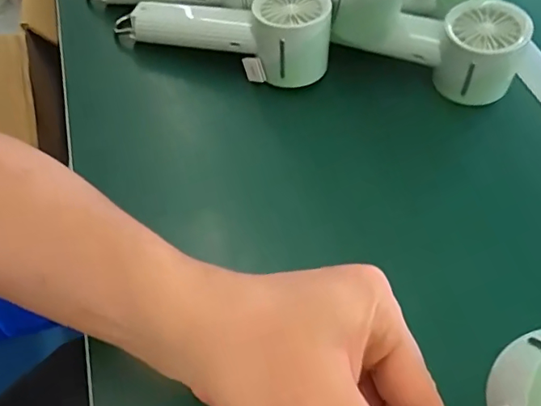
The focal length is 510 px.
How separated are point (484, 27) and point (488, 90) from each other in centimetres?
5.2

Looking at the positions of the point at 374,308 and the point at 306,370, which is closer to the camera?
the point at 306,370

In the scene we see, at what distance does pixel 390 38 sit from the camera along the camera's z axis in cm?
42.3

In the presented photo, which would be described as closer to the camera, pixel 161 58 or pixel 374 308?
pixel 374 308

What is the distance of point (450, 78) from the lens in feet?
1.38

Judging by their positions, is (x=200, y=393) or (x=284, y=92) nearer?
(x=200, y=393)

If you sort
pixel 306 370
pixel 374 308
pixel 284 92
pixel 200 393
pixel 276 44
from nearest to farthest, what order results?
pixel 306 370 < pixel 374 308 < pixel 200 393 < pixel 276 44 < pixel 284 92

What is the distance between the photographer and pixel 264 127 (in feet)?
1.44

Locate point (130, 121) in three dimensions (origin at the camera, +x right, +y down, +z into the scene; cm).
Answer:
(-13.1, -7.6, 46.0)

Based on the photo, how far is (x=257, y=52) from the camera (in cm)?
41.3

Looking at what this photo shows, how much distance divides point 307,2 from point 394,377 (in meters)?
0.30

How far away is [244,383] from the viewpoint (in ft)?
0.61

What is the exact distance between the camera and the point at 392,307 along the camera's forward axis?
22.0cm

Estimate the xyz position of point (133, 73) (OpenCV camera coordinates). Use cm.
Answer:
(-12.8, -12.1, 45.7)

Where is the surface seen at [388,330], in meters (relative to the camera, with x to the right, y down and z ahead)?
(0.048, 0.052, 0.216)

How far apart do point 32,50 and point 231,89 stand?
0.21m

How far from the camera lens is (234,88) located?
1.436 ft

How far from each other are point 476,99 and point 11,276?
1.233 feet

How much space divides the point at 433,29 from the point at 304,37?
0.14m

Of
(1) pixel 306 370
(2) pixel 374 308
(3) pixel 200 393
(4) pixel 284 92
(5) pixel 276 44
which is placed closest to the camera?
(1) pixel 306 370

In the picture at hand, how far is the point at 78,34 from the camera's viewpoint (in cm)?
48.7

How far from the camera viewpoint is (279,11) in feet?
1.30

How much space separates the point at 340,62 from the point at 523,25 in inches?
5.52
